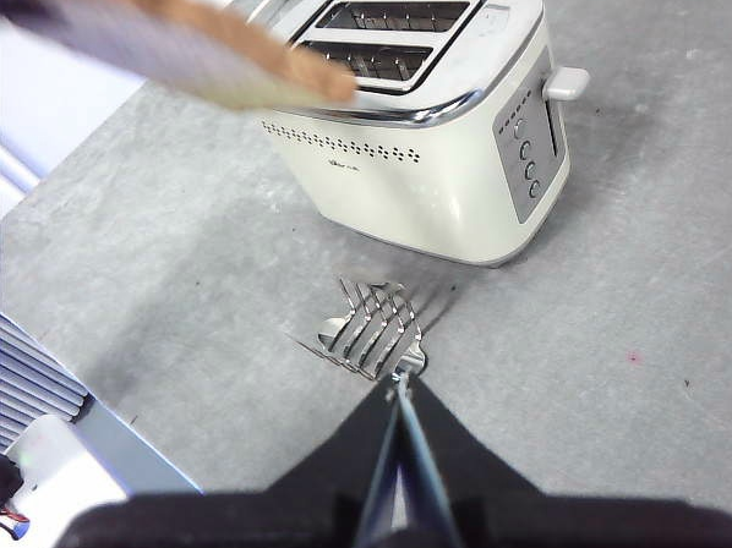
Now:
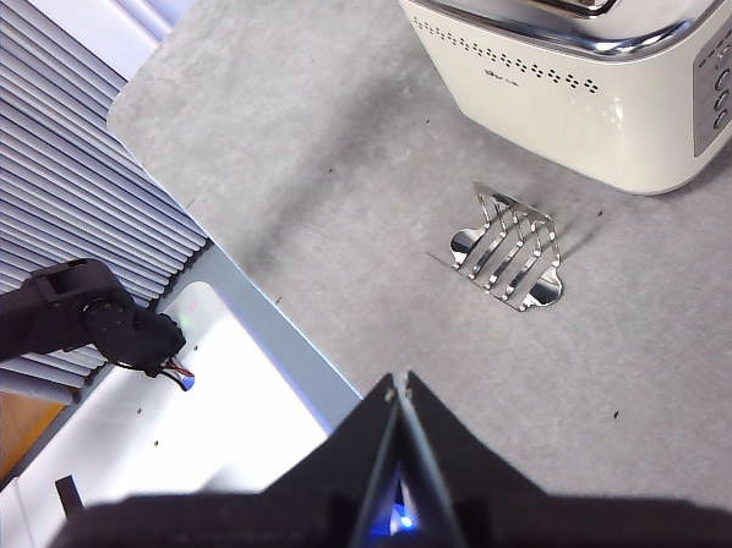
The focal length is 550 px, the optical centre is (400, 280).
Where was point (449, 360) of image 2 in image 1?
hidden
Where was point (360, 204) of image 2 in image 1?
[227, 311]
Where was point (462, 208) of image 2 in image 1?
[327, 300]
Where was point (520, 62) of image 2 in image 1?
[354, 145]
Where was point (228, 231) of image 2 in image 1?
[83, 357]
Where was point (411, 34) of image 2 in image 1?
[278, 161]
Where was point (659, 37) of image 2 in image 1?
[457, 103]
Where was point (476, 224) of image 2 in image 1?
[342, 313]
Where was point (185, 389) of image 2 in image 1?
[16, 538]
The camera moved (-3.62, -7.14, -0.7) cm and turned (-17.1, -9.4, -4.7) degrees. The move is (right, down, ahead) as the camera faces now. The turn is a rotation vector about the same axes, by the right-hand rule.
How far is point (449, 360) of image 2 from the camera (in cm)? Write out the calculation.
In image 1: hidden, so can't triangulate
Depth ~ 47.0 cm
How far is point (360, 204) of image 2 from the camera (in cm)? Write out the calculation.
In image 1: (227, 311)
Lens distortion: small
Corrected for the turn = (227, 311) rotated by (17.1, 9.4, 4.7) degrees = (324, 135)
Parallax in y = 135 - 204 = -69 px
Pixels from centre = 135 - 280 = -145 px
Depth = (focal length * move down - pixels from centre * move ahead) / parallax = (550 * (-7.14) - (-145) * (-0.7)) / (-69) = (-3927 - 101.5) / (-69) = -4028.5 / (-69) = 58.4 cm
